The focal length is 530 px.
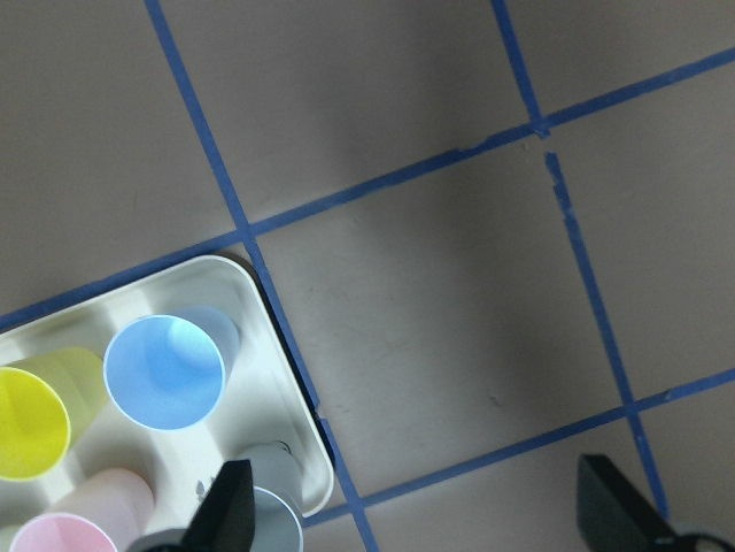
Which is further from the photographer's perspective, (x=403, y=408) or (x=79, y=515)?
(x=403, y=408)

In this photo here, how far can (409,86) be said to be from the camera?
39.5 centimetres

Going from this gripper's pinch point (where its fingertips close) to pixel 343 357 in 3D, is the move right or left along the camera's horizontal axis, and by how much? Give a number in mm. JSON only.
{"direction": "left", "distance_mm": 34}

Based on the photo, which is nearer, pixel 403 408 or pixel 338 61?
pixel 338 61

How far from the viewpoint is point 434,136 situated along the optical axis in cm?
40.1

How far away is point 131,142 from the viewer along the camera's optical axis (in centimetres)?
39.8

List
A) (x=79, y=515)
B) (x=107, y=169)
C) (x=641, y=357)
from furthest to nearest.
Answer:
(x=641, y=357) > (x=107, y=169) > (x=79, y=515)

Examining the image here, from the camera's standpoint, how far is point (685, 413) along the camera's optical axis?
0.43 metres

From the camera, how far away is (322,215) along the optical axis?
0.41m

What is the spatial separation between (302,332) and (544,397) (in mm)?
202

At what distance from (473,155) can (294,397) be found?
0.768 ft

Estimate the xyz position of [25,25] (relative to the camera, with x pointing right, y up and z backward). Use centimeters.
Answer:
(-25.1, 18.4, -38.5)

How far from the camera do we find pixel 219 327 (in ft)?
1.23

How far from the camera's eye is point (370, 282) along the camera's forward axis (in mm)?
416

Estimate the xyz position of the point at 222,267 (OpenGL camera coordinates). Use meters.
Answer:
(-0.114, 0.008, -0.408)

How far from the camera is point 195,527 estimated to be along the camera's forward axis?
113 mm

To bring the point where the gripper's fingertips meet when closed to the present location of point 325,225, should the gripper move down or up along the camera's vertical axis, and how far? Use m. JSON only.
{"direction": "up", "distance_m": 0.098}

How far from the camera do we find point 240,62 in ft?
1.28

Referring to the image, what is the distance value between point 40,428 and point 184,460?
0.12 m

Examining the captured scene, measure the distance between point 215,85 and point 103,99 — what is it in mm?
83

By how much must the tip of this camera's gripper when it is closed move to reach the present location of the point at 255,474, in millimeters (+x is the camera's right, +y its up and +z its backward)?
(-93, -79, -212)

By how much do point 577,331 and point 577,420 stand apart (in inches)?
2.92

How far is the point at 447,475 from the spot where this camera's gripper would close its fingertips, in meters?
0.30

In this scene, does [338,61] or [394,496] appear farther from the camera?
[394,496]

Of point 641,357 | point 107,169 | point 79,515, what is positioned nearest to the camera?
point 79,515

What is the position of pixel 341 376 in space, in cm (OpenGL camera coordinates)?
(-2.3, -7.9, -42.6)

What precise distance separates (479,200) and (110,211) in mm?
281
